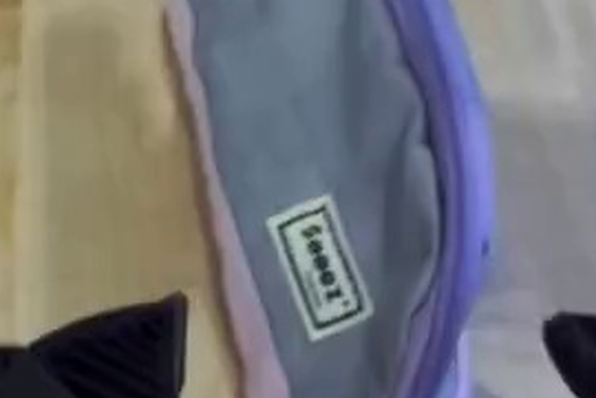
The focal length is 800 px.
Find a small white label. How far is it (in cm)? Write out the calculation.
Pixel: (310, 233)
Opposite edges: (298, 206), (343, 329)
Apparent size = sqrt((343 - 298)^2 + (329 - 206)^2) = 131 px
Actual size ≈ 3.7 cm
Distance = focal length * actual size / apparent size = 800 * 3.7 / 131 = 22.6 cm
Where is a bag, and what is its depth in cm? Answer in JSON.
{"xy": [314, 29], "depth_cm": 23.0}
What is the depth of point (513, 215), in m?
0.30
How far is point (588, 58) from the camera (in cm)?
33.1
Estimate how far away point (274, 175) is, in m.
0.24
